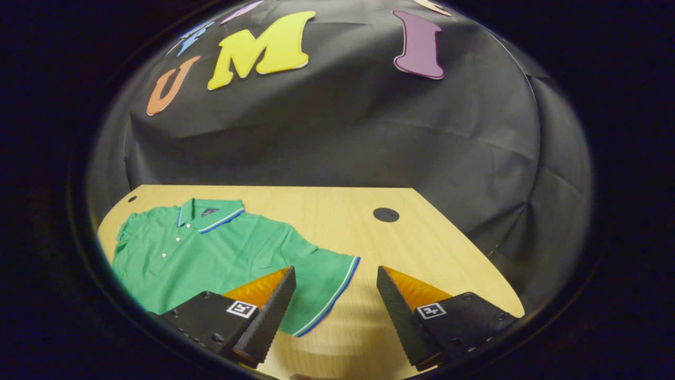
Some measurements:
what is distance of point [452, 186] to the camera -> about 41.1 cm
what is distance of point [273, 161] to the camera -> about 43.5 cm
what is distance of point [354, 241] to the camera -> about 25.0 cm
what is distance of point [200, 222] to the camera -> about 23.4 cm
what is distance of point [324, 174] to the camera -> about 46.0 cm
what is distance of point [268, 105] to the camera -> about 34.3 cm
